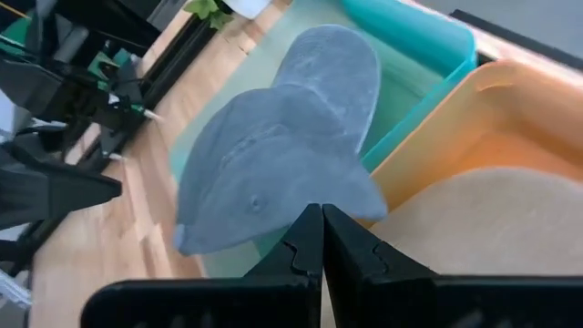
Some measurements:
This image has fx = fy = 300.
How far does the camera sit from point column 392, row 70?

Looks like 11.1 inches.

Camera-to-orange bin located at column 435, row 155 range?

8.1 inches.

